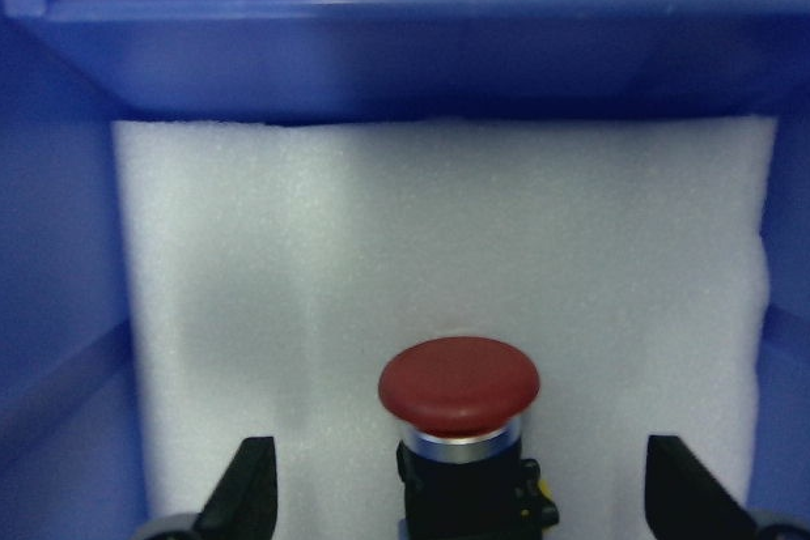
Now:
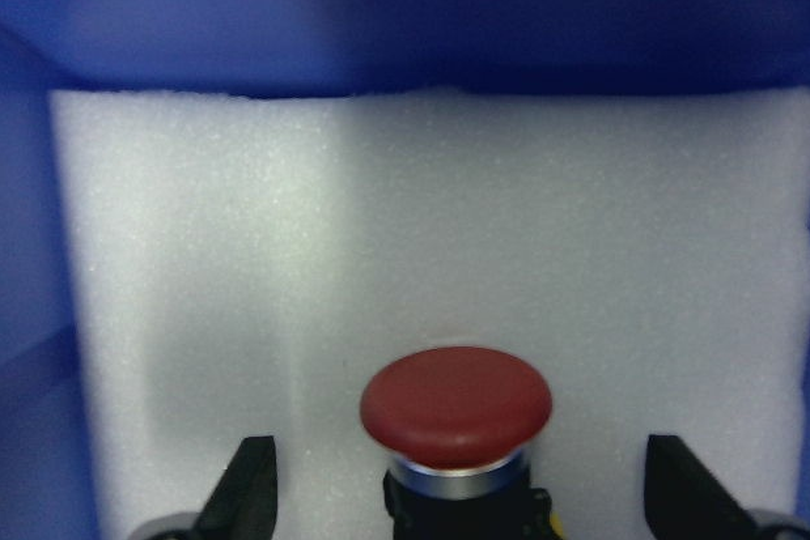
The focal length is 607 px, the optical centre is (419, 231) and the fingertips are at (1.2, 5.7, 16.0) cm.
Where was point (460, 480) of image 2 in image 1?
[462, 447]
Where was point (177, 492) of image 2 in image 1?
[216, 464]
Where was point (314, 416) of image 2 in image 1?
[335, 398]
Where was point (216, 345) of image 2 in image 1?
[251, 337]
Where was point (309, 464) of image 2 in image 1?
[330, 440]
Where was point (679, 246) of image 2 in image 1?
[649, 250]
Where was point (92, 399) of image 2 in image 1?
[143, 384]
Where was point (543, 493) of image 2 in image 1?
[533, 462]
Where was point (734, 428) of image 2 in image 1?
[698, 405]
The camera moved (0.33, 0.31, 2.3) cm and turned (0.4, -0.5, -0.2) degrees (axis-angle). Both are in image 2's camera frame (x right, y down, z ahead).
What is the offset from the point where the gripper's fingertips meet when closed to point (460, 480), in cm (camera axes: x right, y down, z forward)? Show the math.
In image 1: (462, 447)
Lens distortion: small
With the camera's turn undone = (462, 447) rotated by (-0.4, 0.5, 0.2) degrees = (467, 452)
Parallax in y = 452 - 480 = -28 px
Pixels from centre = 452 - 231 = 221 px
Depth = (focal length × move down - pixels from centre × move ahead) / parallax = (607 × 0.31 - 221 × 2.3) / (-28) = (188.17 - 508.3) / (-28) = -320.13 / (-28) = 11.4 cm
Right of the camera = (x - centre x) × depth / focal length = (460 - 419) × 11.4 / 607 = 0.8 cm
Down from the camera = (y - centre y) × depth / focal length = (480 - 231) × 11.4 / 607 = 4.7 cm
Offset = (right, down, depth) - fingertips = (0.8, 4.7, 11.4) - (1.2, 5.7, 16.0) = (-0.4, -1.0, -4.6) cm
Between the fingers? maybe
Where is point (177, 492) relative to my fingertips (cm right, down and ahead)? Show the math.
In image 1: (216, 464)
Lens distortion: small
With the camera's turn undone = (216, 464) rotated by (-0.4, 0.5, 0.2) degrees = (221, 467)
Parallax in x = 221 - 177 = 44 px
Pixels from centre = 221 - 419 = -198 px
Depth = (focal length × move right - pixels from centre × move ahead) / parallax = (607 × 0.33 - (-198) × 2.3) / 44 = (200.31 - (-455.4)) / 44 = 655.71 / 44 = 14.9 cm
Right of the camera = (x - centre x) × depth / focal length = (177 - 419) × 14.9 / 607 = -5.9 cm
Down from the camera = (y - centre y) × depth / focal length = (492 - 231) × 14.9 / 607 = 6.4 cm
Offset = (right, down, depth) - fingertips = (-5.9, 6.4, 14.9) - (1.2, 5.7, 16.0) = (-7.1, 0.7, -1.1) cm
Between the fingers? no
